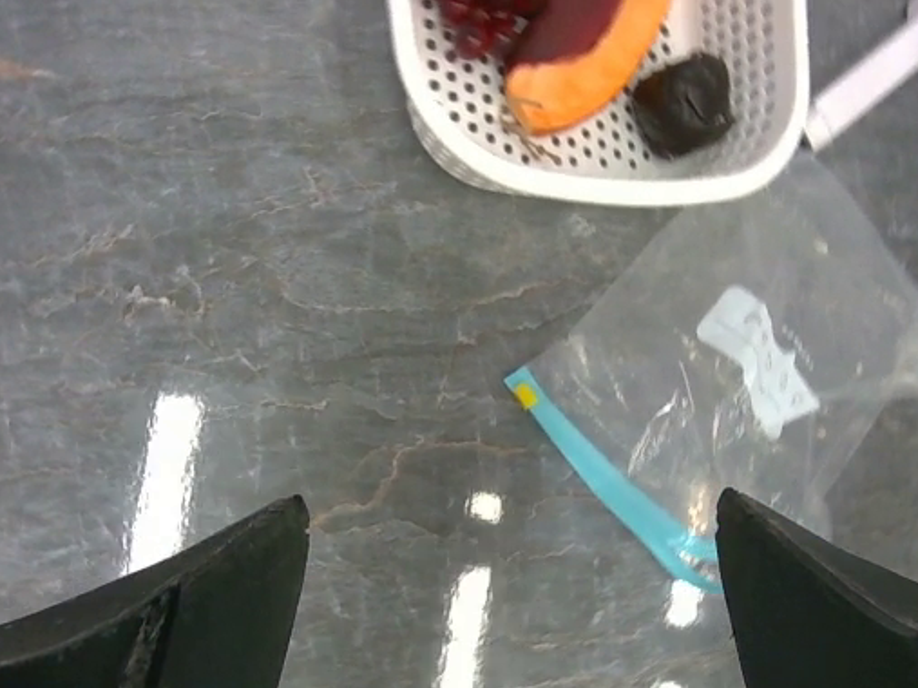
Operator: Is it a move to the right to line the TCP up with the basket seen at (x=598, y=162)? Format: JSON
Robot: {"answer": true}
